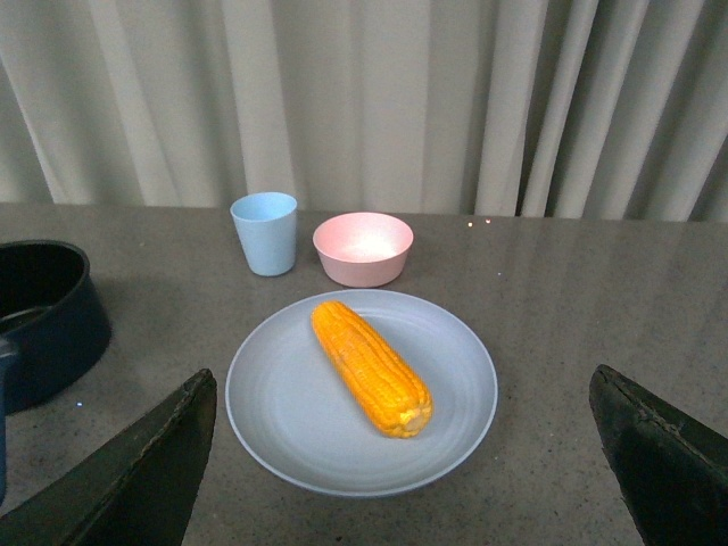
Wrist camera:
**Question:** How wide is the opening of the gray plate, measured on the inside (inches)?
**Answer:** 8.6

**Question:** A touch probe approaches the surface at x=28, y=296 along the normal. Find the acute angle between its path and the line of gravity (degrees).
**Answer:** 88

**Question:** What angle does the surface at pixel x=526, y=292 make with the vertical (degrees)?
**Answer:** 90

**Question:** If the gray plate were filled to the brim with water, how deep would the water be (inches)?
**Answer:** 0.9

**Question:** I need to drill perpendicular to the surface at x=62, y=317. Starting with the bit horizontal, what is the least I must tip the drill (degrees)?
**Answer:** 3

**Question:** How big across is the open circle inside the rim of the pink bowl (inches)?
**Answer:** 4.6

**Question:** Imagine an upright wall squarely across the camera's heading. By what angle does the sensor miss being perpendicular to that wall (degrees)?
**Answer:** 57

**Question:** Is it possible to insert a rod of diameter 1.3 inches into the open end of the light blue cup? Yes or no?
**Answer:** Yes.

